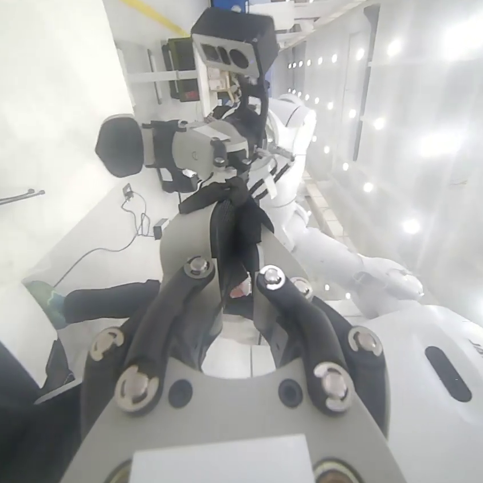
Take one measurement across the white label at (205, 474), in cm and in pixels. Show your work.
Actual span ≈ 3.2 cm
Opposite edges: (129, 474), (313, 474)
Apparent span = 313 - 129 = 184 px
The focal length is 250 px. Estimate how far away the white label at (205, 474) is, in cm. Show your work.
Distance = focal length × actual span / apparent span = 250 × 3.2 / 184 = 4.3 cm
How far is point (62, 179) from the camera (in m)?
0.377
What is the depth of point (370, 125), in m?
5.536
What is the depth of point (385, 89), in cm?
513.3
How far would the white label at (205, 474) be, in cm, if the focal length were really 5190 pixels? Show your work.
Distance = focal length × actual span / apparent span = 5190 × 3.2 / 184 = 90.3 cm
